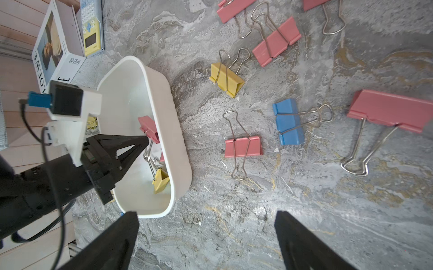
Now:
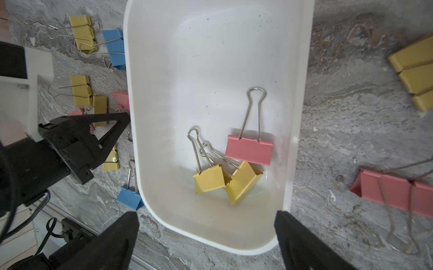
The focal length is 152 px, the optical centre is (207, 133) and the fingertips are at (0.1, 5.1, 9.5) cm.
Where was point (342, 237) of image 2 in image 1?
[241, 193]
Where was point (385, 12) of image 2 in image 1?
[202, 59]
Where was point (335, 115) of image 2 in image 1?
[205, 115]
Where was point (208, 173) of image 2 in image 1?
[157, 177]
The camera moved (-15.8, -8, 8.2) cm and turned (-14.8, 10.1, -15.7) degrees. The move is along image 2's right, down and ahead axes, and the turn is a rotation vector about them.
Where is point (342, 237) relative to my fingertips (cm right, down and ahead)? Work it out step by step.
In image 1: (241, 193)
Lens distortion: small
Corrected for the turn = (241, 193) rotated by (14.8, -10.1, 15.7) degrees = (202, 154)
Parallax in x = 202 − 342 = -140 px
Pixels from centre = 202 − 207 = -5 px
Depth = (focal length × move right − pixels from centre × move ahead) ÷ parallax = (152 × (-15.8) − (-5) × 8.2) ÷ (-140) = (-2401.6 − (-41)) ÷ (-140) = -2360.6 ÷ (-140) = 16.9 cm
Right of the camera ≈ 15.1 cm
Down from the camera ≈ 10.9 cm
Offset = (right, down, depth) − fingertips = (15.1, 10.9, 16.9) − (0.1, 5.1, 9.5) = (15.0, 5.8, 7.4) cm
Between the fingers? no
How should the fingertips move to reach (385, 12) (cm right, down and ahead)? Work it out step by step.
In image 1: (202, 59)
Lens distortion: small
Corrected for the turn = (202, 59) rotated by (14.8, -10.1, 15.7) degrees = (202, -1)
Parallax in x = 202 − 385 = -183 px
Pixels from centre = 202 − 207 = -5 px
Depth = (focal length × move right − pixels from centre × move ahead) ÷ parallax = (152 × (-15.8) − (-5) × 8.2) ÷ (-183) = (-2401.6 − (-41)) ÷ (-183) = -2360.6 ÷ (-183) = 12.9 cm
Right of the camera ≈ 15.2 cm
Down from the camera ≈ -9.6 cm
Offset = (right, down, depth) − fingertips = (15.2, -9.6, 12.9) − (0.1, 5.1, 9.5) = (15.1, -14.7, 3.4) cm
Between the fingers? no
